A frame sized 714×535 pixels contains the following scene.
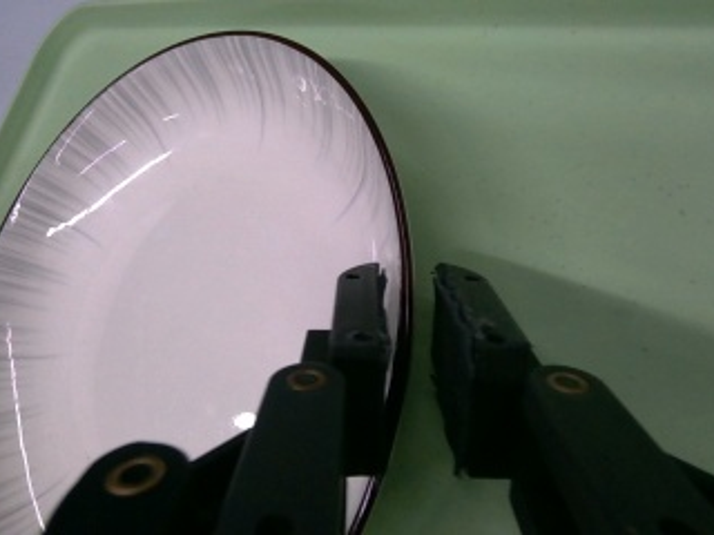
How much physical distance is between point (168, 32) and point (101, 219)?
0.097m

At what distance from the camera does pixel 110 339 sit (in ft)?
0.576

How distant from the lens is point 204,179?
0.566 ft

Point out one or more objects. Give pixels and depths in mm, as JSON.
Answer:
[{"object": "plate", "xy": [163, 324], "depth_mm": 166}, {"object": "tray", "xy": [643, 168], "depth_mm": 106}]

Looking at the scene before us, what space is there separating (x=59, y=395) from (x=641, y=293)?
0.611 feet

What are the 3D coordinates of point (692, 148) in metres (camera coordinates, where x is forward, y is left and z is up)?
(0.102, -0.071, 0.025)

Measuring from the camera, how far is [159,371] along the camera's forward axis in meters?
0.161

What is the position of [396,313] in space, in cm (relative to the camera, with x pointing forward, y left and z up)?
(9.3, -0.7, -0.9)

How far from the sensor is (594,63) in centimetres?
11.7

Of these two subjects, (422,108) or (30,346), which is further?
(30,346)

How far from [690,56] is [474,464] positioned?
0.100 metres

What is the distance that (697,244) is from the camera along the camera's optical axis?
0.097 metres

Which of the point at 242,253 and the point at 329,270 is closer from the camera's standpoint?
the point at 329,270

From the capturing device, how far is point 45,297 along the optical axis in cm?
18.4

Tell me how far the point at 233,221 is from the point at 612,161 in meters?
0.113

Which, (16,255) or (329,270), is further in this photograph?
(16,255)

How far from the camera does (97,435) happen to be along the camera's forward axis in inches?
6.51

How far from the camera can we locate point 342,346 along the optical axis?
7.4 centimetres
